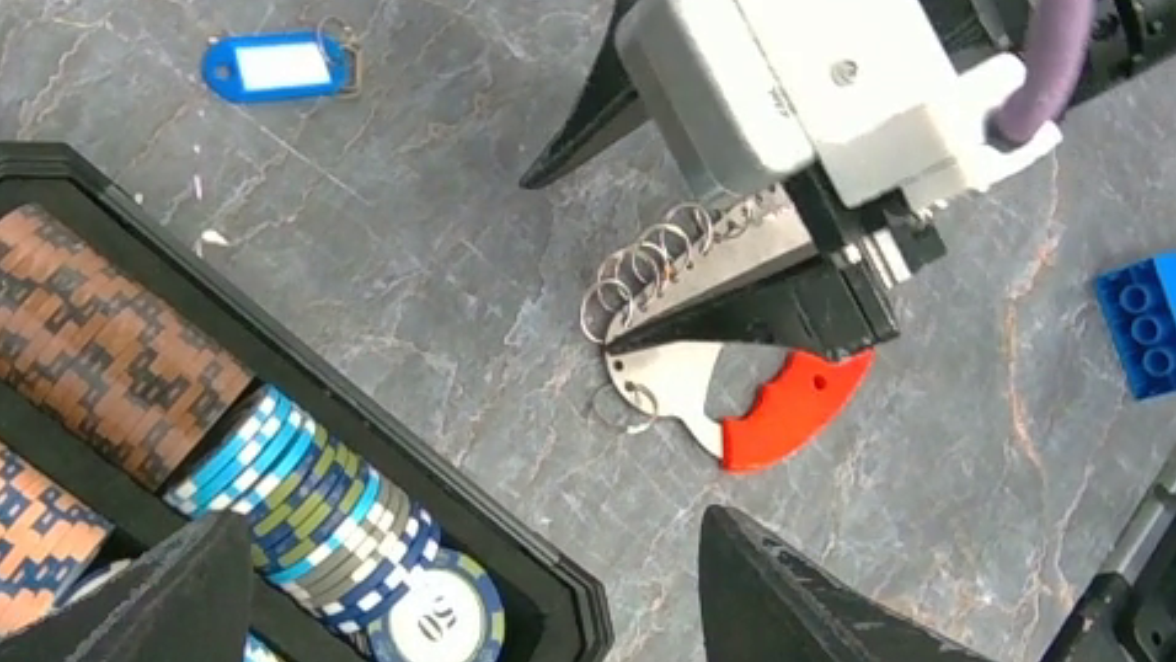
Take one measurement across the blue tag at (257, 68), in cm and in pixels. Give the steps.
Physical span ≈ 5.1 cm
Opposite edges: (202, 72), (354, 61)
Span in pixels = √((354 − 202)² + (72 − 61)²) = 152 px
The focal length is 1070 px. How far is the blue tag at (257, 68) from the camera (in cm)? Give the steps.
Depth = focal length × physical span ÷ span in pixels = 1070 × 5.1 ÷ 152 = 35.9 cm
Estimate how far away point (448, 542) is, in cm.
29.0
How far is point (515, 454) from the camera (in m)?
0.36
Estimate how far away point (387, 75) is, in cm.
37.6
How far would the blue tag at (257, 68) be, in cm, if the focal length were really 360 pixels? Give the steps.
Depth = focal length × physical span ÷ span in pixels = 360 × 5.1 ÷ 152 = 12.1 cm
